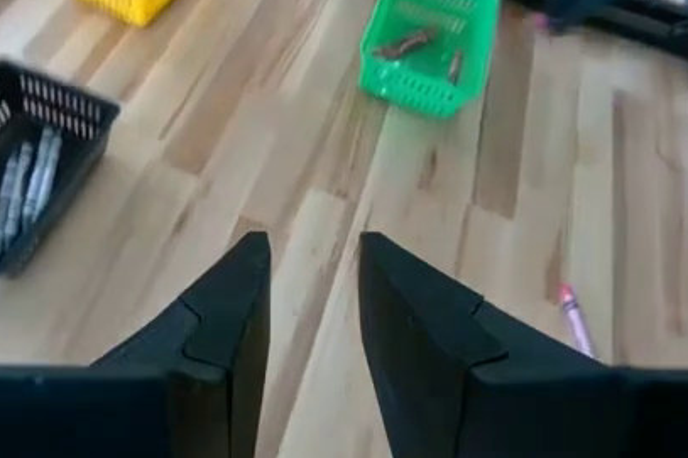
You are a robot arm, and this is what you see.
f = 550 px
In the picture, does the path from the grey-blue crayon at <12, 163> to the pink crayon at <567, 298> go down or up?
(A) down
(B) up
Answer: (A)
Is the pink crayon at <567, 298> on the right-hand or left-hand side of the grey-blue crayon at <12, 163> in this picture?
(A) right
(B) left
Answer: (A)
